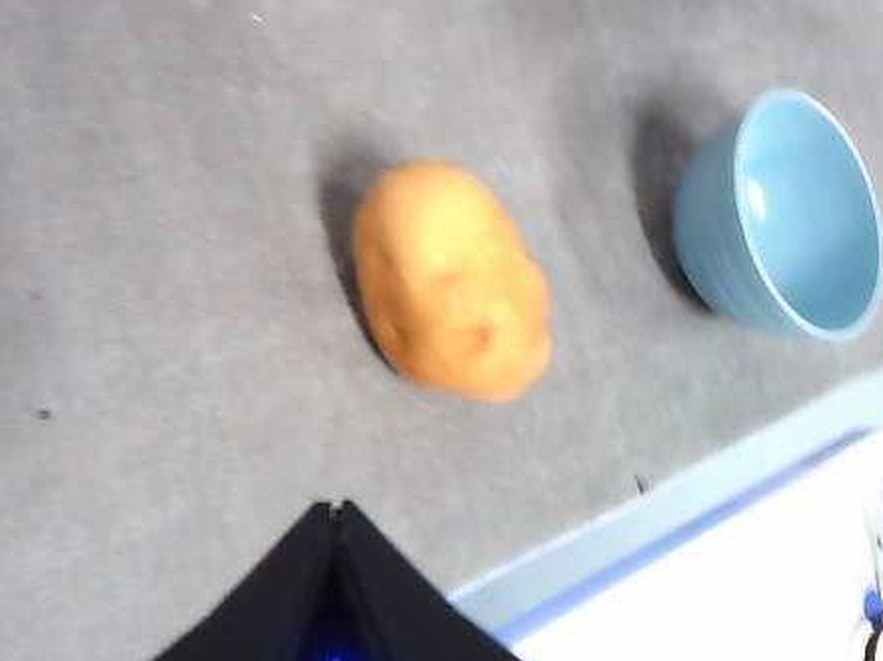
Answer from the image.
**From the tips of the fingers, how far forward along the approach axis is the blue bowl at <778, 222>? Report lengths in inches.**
14.8

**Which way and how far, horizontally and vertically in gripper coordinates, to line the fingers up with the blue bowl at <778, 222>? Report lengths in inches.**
right: 9.4; down: 1.4

